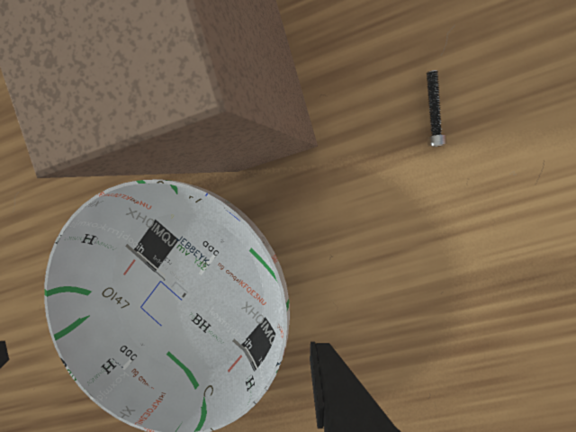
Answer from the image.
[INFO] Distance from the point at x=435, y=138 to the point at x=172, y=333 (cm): 12.6
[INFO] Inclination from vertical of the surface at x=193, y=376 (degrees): 57
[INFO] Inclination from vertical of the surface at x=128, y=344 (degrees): 57
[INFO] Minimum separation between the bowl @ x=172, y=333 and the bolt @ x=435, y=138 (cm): 6.4
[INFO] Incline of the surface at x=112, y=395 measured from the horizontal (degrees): 80
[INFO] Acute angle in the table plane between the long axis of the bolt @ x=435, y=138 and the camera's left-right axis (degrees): 84
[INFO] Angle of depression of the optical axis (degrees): 76
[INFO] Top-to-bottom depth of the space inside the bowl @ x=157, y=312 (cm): 2.1
